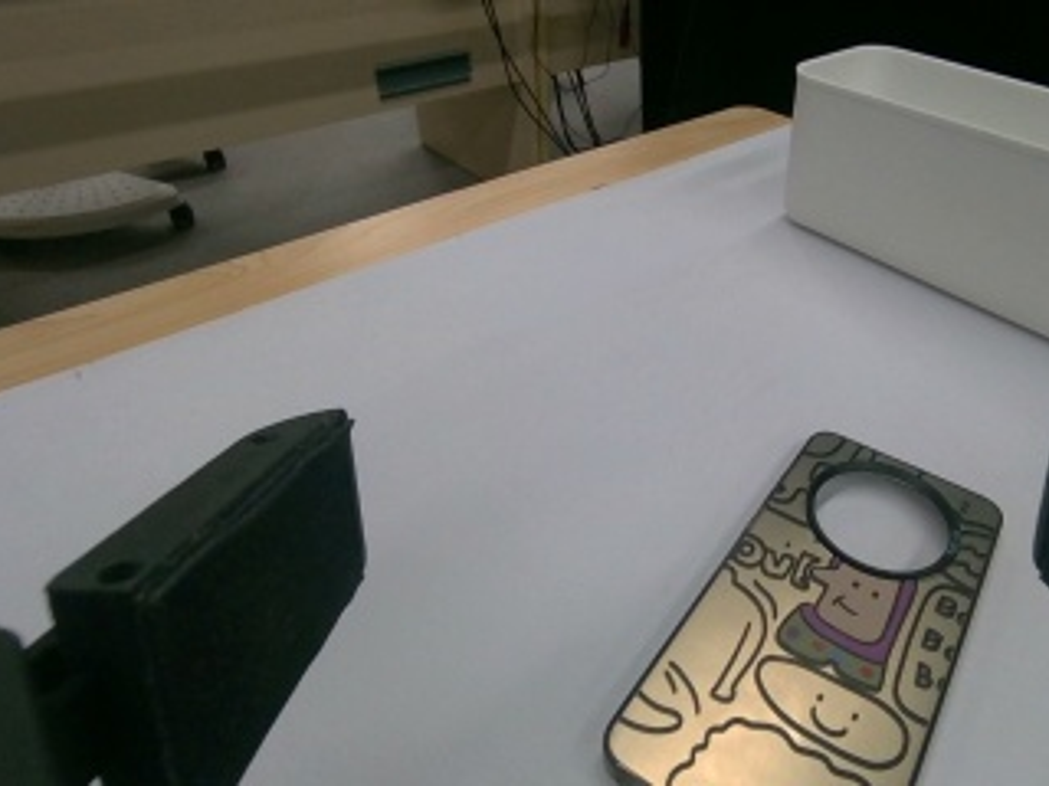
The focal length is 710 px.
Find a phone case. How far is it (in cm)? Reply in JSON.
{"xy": [821, 633], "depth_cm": 22.4}
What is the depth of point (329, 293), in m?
0.385
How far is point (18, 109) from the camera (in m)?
1.064
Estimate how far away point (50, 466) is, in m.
0.282
